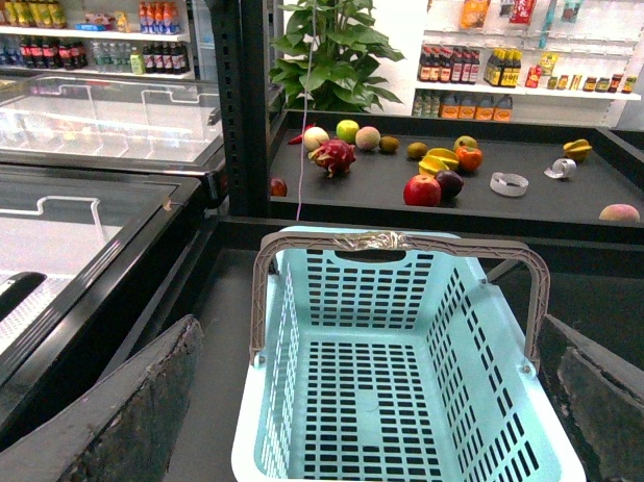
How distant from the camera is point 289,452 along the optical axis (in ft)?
1.737

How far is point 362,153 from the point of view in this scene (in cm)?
144.4

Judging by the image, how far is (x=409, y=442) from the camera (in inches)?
21.47

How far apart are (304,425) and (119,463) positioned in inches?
21.28

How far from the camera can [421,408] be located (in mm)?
591

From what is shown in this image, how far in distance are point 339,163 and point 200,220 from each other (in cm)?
50.8

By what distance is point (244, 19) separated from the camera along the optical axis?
2.400ft

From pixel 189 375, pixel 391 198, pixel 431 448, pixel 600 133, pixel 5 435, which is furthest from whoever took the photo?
pixel 600 133

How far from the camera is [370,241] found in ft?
1.284

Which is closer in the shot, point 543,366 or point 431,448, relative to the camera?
point 543,366

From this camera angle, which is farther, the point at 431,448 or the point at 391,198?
the point at 391,198

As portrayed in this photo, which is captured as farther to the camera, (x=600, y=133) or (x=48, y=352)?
(x=600, y=133)

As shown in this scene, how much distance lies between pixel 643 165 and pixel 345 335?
1193 mm

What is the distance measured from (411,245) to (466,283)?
217 mm

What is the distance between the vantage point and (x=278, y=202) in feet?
3.216

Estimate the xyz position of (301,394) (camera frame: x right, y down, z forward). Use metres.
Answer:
(-0.030, 0.226, 0.607)

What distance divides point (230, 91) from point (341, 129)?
2.463 ft

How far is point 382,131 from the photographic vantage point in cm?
158.8

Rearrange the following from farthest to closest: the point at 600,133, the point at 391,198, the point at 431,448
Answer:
the point at 600,133
the point at 391,198
the point at 431,448

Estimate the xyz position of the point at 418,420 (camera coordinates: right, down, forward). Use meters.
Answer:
(0.135, 0.251, 0.575)

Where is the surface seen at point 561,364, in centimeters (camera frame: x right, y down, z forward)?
(5.2, 2.7, 8.9)

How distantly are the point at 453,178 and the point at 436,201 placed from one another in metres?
0.101

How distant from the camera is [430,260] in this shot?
2.092 feet
